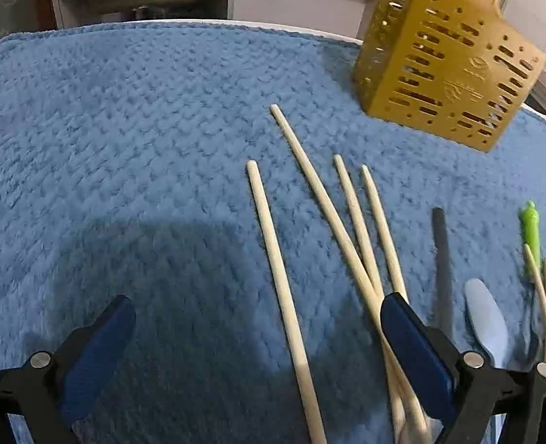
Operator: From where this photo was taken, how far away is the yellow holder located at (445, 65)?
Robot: 18.1 centimeters
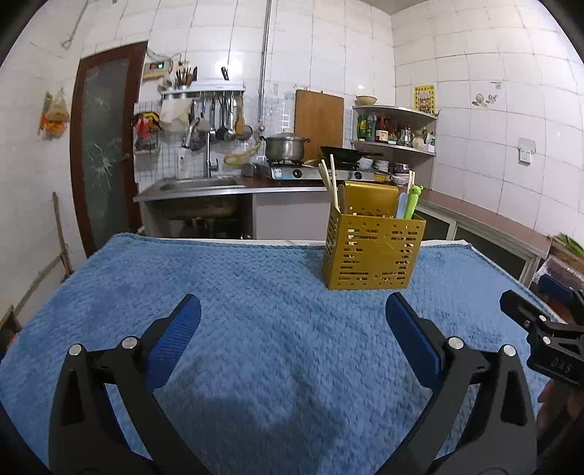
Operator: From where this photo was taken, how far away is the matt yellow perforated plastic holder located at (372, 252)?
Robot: 33.5 centimeters
